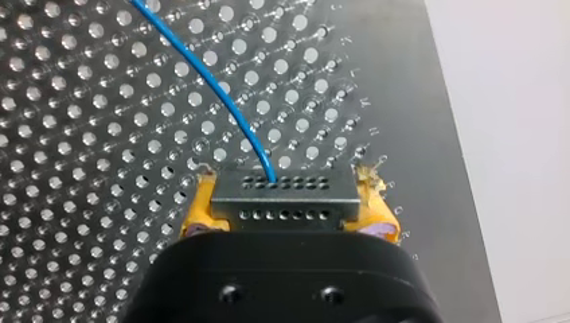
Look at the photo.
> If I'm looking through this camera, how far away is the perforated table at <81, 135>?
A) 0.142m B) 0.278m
B) 0.278m
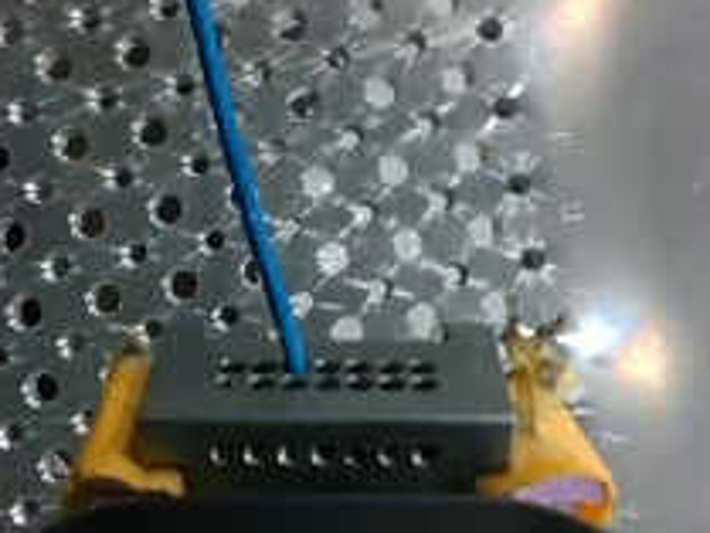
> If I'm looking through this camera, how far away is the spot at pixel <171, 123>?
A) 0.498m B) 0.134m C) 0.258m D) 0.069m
C) 0.258m
